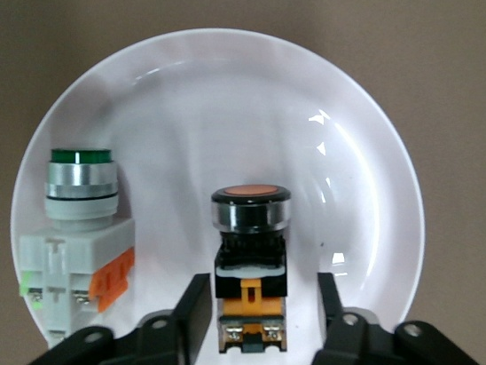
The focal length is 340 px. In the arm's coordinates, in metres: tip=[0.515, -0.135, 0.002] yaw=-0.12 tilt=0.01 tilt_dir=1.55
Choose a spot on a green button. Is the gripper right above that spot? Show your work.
Green button: at (59, 154)
Spot straight below the gripper: (263, 289)
Gap right in the picture ≈ -0.082 m
Gap up in the picture ≈ 0.067 m
Picture right, in the arm's axes = (cos(yaw), sin(yaw)) = (cos(-0.12), sin(-0.12)) = (0.993, -0.120)
Picture up, in the arm's axes = (-sin(yaw), cos(yaw)) = (0.120, 0.993)
Move = gap right * picture right + gap up * picture up = -0.082 * (0.993, -0.120) + 0.067 * (0.120, 0.993) = (-0.073, 0.076) m
Goal = tip + move = (0.515, -0.135) + (-0.073, 0.076) = (0.442, -0.059) m
Distance to move = sqrt((-0.073)^2 + 0.076^2) = 0.105 m
Lined up (within 0.02 m)? 0.105 >= 0.02, so no
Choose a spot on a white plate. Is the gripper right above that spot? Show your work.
White plate: at (199, 112)
Spot straight below the gripper: (263, 289)
Gap right in the picture ≈ -0.028 m
Gap up in the picture ≈ 0.084 m
Picture right, in the arm's axes = (cos(yaw), sin(yaw)) = (cos(-0.12), sin(-0.12)) = (0.993, -0.120)
Picture up, in the arm's axes = (-sin(yaw), cos(yaw)) = (0.120, 0.993)
Move = gap right * picture right + gap up * picture up = -0.028 * (0.993, -0.120) + 0.084 * (0.120, 0.993) = (-0.018, 0.087) m
Goal = tip + move = (0.515, -0.135) + (-0.018, 0.087) = (0.497, -0.048) m
Distance to move = sqrt((-0.018)^2 + 0.087^2) = 0.089 m
Lined up (within 0.02 m)? 0.089 >= 0.02, so no
